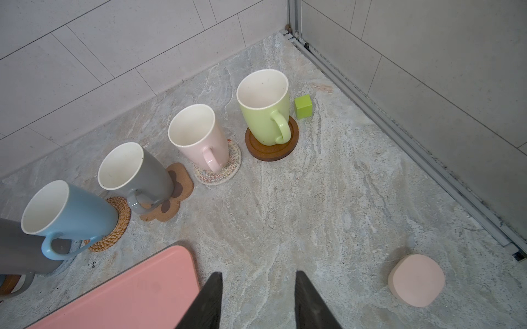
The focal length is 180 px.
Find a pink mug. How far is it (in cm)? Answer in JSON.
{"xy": [202, 128], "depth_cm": 34.1}
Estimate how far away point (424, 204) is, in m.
0.272
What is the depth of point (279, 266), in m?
0.279
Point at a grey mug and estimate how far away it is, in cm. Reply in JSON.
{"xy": [140, 182], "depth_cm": 28.7}
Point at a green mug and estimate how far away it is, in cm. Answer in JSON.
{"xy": [262, 93], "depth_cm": 32.8}
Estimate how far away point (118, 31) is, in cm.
43.8
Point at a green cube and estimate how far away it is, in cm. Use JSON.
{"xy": [302, 102], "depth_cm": 36.2}
